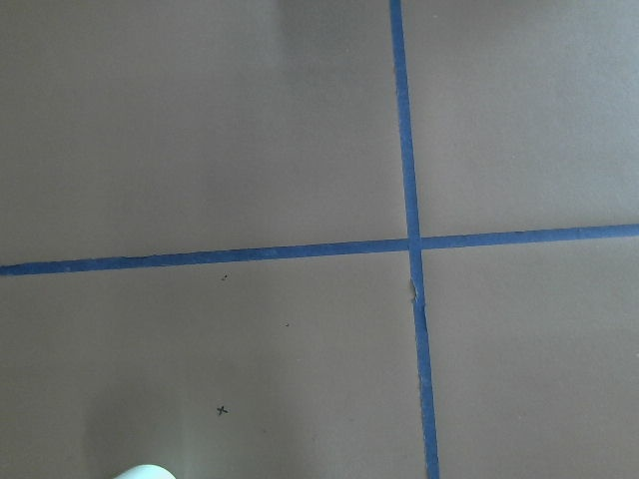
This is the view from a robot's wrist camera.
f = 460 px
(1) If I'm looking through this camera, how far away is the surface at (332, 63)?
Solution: ~15.5 in.
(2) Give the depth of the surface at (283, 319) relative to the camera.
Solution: ~14.7 in.
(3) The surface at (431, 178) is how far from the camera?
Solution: ~15.2 in.
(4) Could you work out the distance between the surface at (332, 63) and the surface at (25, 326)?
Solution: ~13.2 in.
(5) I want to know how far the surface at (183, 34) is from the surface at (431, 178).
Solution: ~9.7 in.
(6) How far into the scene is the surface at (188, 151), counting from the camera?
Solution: ~15.2 in.
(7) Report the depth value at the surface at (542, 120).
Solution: ~15.4 in.
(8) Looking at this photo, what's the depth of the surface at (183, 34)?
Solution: ~15.6 in.
